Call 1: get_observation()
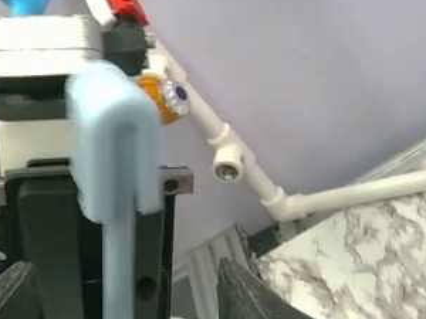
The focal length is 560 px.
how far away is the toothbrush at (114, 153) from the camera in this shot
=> Roughly 4.1 in
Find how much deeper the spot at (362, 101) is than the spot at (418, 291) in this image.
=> Roughly 5.7 in
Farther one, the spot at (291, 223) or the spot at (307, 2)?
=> The spot at (291, 223)
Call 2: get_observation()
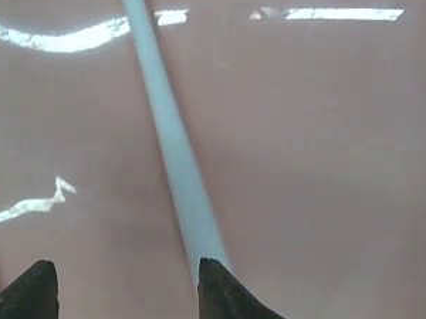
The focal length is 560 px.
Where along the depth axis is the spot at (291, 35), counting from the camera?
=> Roughly 6.9 in
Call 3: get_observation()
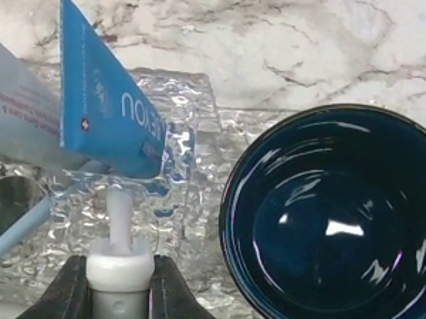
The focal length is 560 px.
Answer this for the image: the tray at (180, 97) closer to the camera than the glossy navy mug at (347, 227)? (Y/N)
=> Y
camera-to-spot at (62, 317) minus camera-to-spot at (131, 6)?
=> Roughly -9.2 in
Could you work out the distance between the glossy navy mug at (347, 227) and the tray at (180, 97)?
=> Roughly 4.5 in
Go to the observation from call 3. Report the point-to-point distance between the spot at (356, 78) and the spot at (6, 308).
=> Roughly 9.1 in
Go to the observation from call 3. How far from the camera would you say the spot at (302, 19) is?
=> Roughly 12.6 in
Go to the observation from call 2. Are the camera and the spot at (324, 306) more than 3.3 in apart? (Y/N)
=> Y
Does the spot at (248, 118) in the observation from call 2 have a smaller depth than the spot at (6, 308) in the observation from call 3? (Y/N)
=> Y
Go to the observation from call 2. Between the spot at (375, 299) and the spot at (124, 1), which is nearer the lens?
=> The spot at (124, 1)
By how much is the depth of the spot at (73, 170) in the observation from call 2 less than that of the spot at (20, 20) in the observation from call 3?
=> 6.2 in
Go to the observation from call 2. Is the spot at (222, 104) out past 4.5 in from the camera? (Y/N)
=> Y
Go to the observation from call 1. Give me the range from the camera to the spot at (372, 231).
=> Roughly 26.9 in
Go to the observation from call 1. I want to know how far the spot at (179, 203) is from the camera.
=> Roughly 31.1 in
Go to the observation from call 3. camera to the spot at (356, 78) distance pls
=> Roughly 12.2 in
